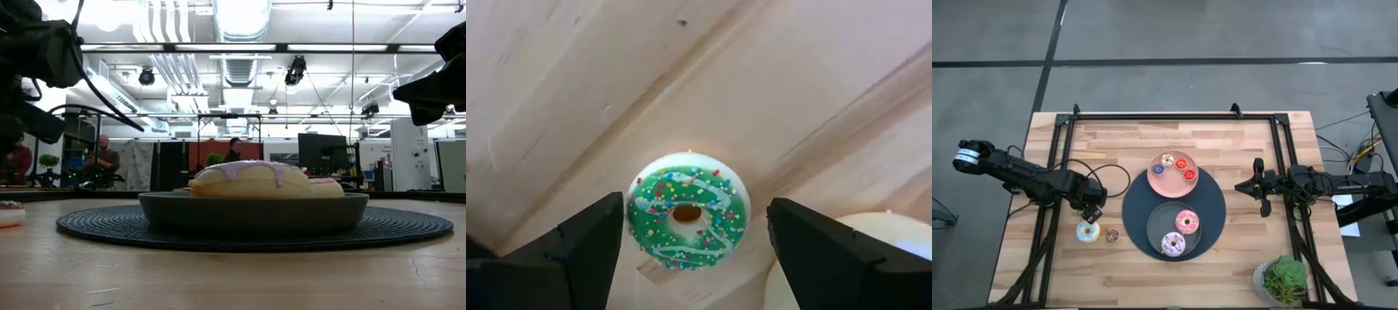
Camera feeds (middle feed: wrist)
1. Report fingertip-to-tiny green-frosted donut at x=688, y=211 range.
1.1 cm
